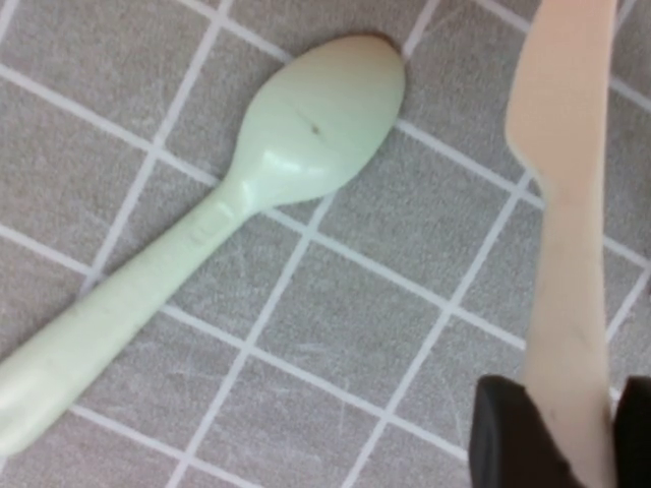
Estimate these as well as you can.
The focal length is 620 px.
What depth would a depth sensor at the camera report for point (410, 288), in cm? A rough figure will do. Just the number.
19
Work out how far point (376, 378) is from the camera's viewpoint. [cm] A rough figure will do. Just the number.
19
How much is the distance from point (220, 377) to point (196, 317), in cm? A rough figure will do. Just the number.
2
How far is point (261, 422) from me, looking through this camera, in cm? A rough figure will do. Just the number.
19
Would you say point (419, 212) sits under 30 cm away from the camera? (yes/no)
yes
is point (196, 317) closer than 40 cm to the camera
(yes/no)
yes
Can you tell how far point (226, 241) is from the camera, in cm? A rough figure will do. Just the number.
18
From where this photo was taken, how far away is point (220, 377), in cm? A rough figure will do. Just the number.
19
